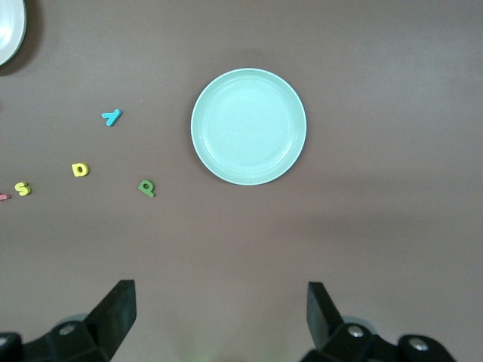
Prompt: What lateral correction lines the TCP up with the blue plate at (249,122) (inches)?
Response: 1.0 right

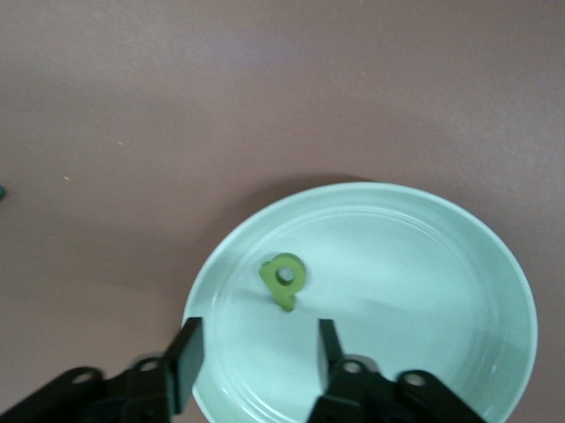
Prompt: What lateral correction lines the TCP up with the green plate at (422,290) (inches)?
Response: 3.7 right

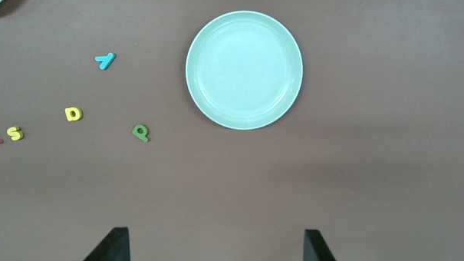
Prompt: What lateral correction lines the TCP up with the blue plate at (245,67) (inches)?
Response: 1.0 right

